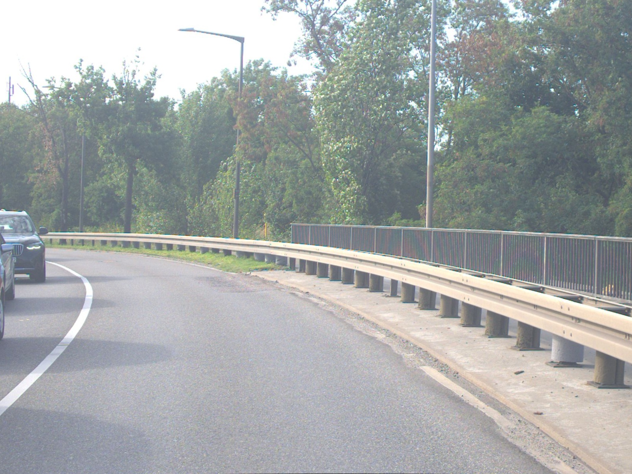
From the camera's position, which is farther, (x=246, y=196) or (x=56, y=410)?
(x=246, y=196)

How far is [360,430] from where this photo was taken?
9310 mm

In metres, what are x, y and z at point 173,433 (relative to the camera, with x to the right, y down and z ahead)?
(-0.97, 1.33, 9.23)

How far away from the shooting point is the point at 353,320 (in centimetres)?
1762

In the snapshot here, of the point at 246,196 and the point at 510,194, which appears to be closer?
the point at 510,194

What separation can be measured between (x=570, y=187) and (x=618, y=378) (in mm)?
26328

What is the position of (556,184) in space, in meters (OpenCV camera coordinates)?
(5.54, -1.20, 31.09)

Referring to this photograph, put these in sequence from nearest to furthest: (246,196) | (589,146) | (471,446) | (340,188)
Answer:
(471,446), (589,146), (340,188), (246,196)

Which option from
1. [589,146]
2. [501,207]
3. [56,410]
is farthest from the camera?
[589,146]

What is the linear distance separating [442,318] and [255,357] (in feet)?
12.3

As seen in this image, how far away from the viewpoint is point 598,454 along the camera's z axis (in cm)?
789

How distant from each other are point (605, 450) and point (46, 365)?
6.96 metres

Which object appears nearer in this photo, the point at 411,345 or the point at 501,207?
the point at 411,345

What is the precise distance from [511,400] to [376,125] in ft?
96.1

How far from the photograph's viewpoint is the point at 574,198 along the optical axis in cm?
3161

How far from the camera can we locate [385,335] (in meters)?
15.6

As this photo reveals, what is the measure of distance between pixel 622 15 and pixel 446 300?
15.0 m

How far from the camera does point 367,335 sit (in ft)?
51.1

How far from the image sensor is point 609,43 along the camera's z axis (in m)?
31.1

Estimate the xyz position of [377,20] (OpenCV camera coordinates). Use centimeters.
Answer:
(173, -611, 3849)

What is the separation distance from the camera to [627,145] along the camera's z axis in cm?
3025

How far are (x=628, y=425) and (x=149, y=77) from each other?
5142cm

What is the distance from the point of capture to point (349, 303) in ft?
67.8
